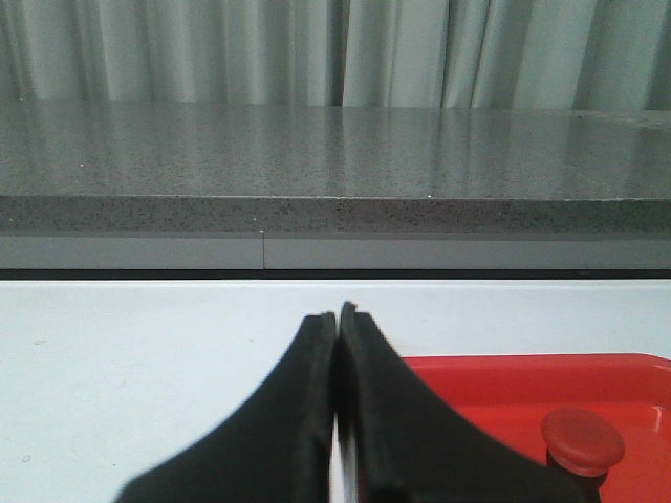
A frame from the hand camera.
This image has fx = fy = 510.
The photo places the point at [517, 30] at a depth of 110.3 cm.
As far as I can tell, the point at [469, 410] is 38.0 cm from the camera.
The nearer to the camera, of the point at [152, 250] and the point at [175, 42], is the point at [152, 250].
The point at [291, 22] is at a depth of 108.0 cm.
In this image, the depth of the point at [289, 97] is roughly 113.9 cm.
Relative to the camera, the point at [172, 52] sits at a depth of 106.9 cm.
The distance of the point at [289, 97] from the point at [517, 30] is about 50.7 cm.
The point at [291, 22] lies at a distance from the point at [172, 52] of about 25.5 cm.
